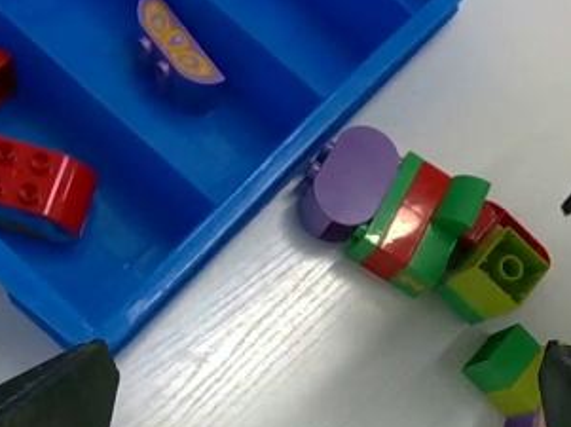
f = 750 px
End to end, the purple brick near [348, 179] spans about 0.07 m.
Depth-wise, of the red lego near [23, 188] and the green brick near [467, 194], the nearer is the red lego.
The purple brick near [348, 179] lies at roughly 0.40 m from the camera.
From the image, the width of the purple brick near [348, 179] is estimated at 0.04 m.
